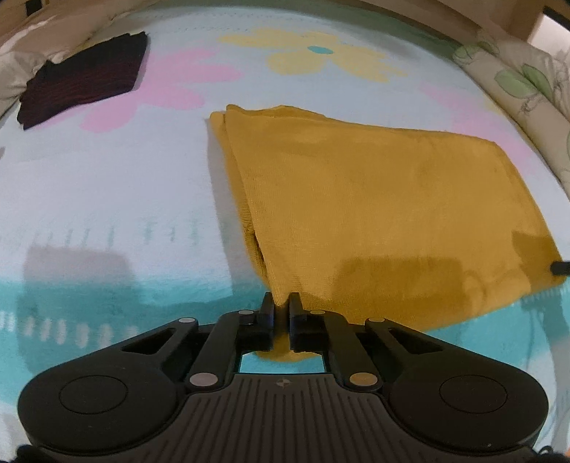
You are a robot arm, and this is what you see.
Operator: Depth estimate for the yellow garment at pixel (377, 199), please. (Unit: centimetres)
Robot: about 20.3 centimetres
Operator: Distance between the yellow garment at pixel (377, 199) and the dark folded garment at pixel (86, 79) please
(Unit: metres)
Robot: about 0.393 metres
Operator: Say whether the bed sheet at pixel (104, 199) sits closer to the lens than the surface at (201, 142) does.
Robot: yes
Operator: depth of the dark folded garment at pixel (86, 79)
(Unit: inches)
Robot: about 9.9 inches
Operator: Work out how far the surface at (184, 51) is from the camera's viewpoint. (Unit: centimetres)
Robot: about 33.3 centimetres
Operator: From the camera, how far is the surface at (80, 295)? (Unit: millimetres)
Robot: about 135 millimetres
